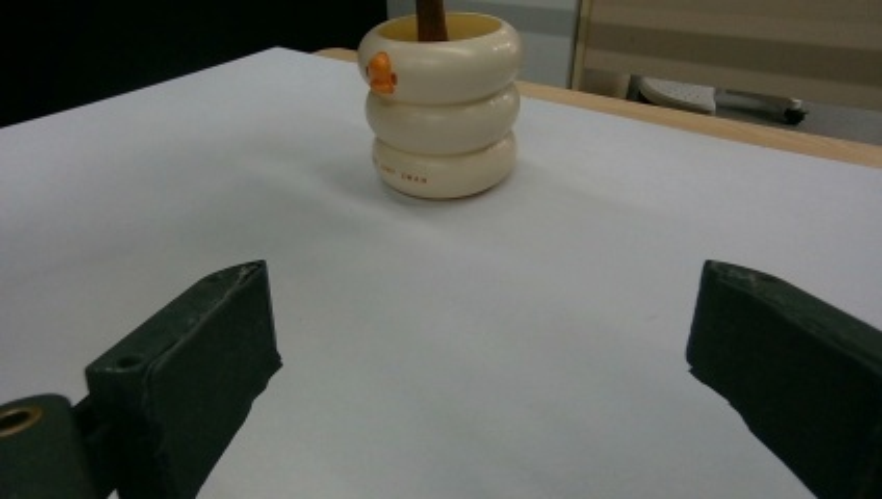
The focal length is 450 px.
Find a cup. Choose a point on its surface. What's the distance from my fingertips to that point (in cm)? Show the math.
Where the fingertips would meet: pixel (475, 275), depth ≈ 11.2 cm
Cup: pixel (442, 104), depth ≈ 26.2 cm
Ahead = object depth - fingertip depth = 26.2 - 11.2 = 15.0 cm
Right of the fingertips ≈ -0.8 cm
Down from the fingertips ≈ -9.0 cm
Distance = √(ahead² + right² + down²) = √(15.0² + (-0.8)² + (-9.0)²) = 17.5 cm
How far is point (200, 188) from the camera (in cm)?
33.5
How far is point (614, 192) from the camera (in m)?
0.303
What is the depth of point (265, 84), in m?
0.519
